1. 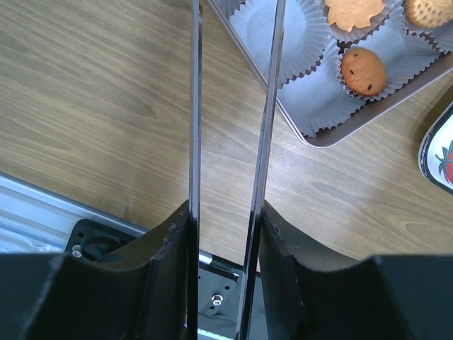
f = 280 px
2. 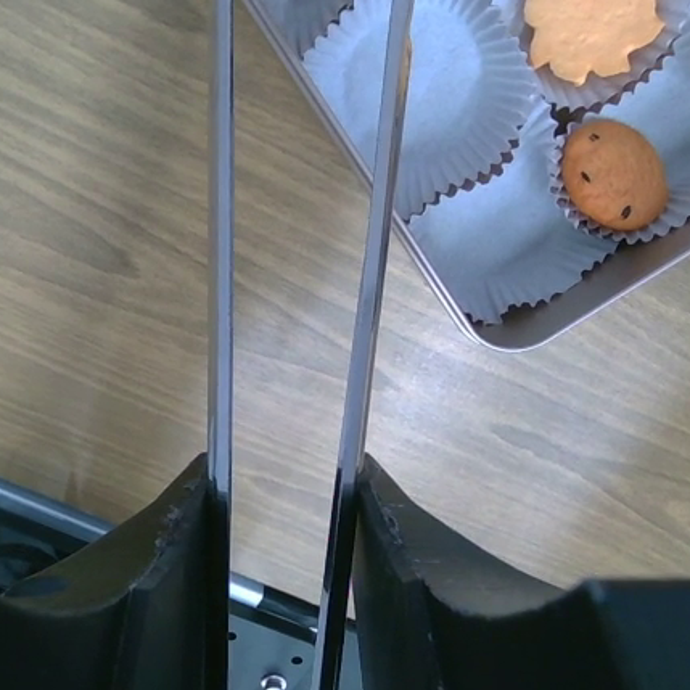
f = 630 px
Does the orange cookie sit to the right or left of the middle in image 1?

Right.

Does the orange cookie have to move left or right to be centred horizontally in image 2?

Left.

